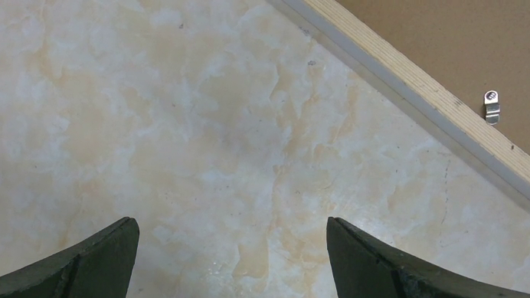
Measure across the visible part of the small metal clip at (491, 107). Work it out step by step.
Physical size ~ 2.4 cm
Opposite edges: (490, 90), (493, 125)
Size in the image = sqrt((493 - 490)**2 + (125 - 90)**2) = 35 px
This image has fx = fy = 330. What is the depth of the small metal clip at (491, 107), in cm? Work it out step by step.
Distance from the camera = focal length * physical size / size in the image = 330 * 2.4 / 35 = 22.6 cm
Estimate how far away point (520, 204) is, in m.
0.249
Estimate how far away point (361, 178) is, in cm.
26.0
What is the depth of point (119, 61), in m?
0.275
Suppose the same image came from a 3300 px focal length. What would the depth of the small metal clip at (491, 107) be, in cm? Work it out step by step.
Distance from the camera = focal length * physical size / size in the image = 3300 * 2.4 / 35 = 226.3 cm
